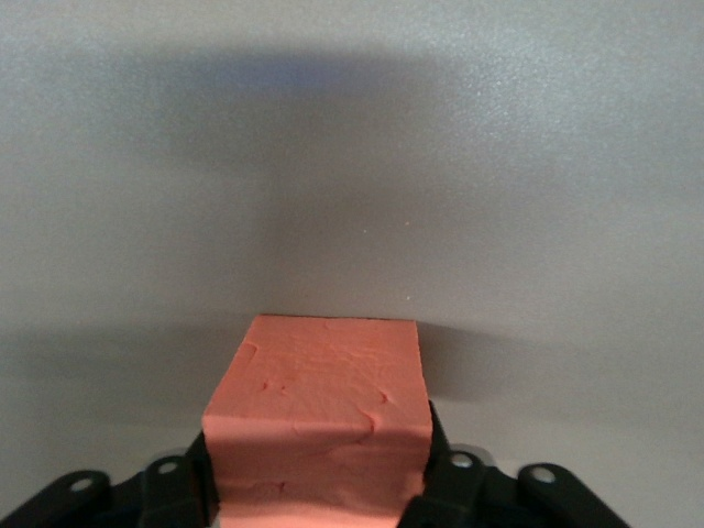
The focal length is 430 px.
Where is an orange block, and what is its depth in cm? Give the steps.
Location: (319, 426)
Edges: (202, 421), (430, 421)
Apparent size = 430 - 202 = 228 px
Physical size ≈ 6.3 cm
Distance = focal length * physical size / apparent size = 430 * 6.3 / 228 = 11.9 cm
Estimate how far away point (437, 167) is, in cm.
13.5
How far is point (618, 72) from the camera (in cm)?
12.1
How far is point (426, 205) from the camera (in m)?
0.139
